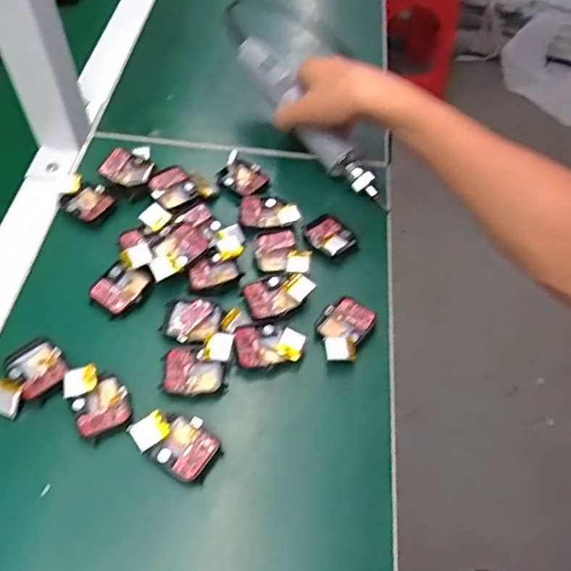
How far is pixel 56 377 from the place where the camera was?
0.381 meters

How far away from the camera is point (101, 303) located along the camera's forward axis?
0.425 metres

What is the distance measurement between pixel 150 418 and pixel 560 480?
1.038 m

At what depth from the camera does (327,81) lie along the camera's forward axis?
18.57 inches

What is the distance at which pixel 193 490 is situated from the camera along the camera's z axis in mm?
356

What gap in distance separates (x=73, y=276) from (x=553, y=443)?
3.448 ft

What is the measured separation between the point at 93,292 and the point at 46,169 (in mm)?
163

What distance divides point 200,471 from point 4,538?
0.122 metres

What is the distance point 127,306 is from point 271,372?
4.92 inches

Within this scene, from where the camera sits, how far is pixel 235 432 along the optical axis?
0.378m

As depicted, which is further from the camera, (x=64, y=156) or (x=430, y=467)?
(x=430, y=467)

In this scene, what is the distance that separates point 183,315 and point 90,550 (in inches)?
6.66

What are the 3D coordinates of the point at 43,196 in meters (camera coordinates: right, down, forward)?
(-0.217, -0.080, 0.489)

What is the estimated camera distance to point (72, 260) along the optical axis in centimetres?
45.6

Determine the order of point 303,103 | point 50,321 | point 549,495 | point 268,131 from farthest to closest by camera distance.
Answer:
point 549,495, point 268,131, point 303,103, point 50,321

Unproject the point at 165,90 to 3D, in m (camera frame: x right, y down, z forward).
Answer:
(-0.170, -0.277, 0.771)

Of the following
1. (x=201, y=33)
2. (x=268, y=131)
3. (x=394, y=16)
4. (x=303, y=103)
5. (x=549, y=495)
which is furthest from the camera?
(x=394, y=16)

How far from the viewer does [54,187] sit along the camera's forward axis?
49.4 cm

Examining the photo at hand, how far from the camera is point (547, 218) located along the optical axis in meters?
0.411

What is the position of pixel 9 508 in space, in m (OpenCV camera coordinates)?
(-0.172, 0.139, 0.339)

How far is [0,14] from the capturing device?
42.1cm

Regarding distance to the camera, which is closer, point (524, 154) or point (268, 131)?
point (524, 154)

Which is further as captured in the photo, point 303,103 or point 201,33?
point 201,33
